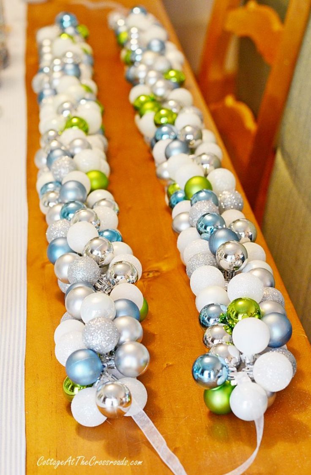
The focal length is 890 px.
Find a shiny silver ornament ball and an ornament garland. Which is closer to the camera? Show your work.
Shiny silver ornament ball: pixel (100, 335), depth ≈ 75.3 cm
Ornament garland: pixel (208, 232), depth ≈ 90.3 cm
Comparison: 75.3 < 90.3
Closer to the camera: shiny silver ornament ball
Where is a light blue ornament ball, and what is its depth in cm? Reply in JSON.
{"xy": [83, 366], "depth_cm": 74.4}
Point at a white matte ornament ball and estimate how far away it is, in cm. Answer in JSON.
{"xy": [273, 371], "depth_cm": 73.7}
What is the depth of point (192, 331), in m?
0.835
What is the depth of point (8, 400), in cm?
77.3
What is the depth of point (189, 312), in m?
0.862
